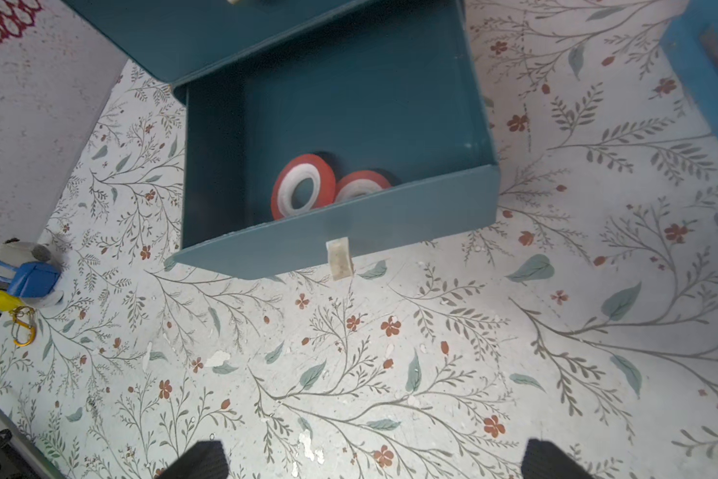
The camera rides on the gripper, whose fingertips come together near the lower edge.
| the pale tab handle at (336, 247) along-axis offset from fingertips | 4.6 in |
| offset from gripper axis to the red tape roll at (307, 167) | Left 1.9 in; up 1.9 in |
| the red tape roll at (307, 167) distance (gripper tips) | 7.4 in |
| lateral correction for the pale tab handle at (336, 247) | Left 0.9 in |
